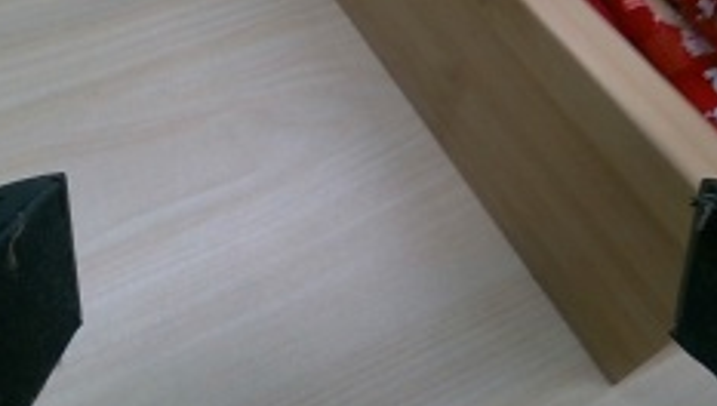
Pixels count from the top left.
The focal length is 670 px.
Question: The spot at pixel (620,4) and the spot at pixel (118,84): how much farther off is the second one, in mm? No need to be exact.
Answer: 64 millimeters.

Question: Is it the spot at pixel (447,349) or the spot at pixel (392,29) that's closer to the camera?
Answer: The spot at pixel (447,349).

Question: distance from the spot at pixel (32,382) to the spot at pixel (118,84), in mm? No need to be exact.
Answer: 168 millimeters.

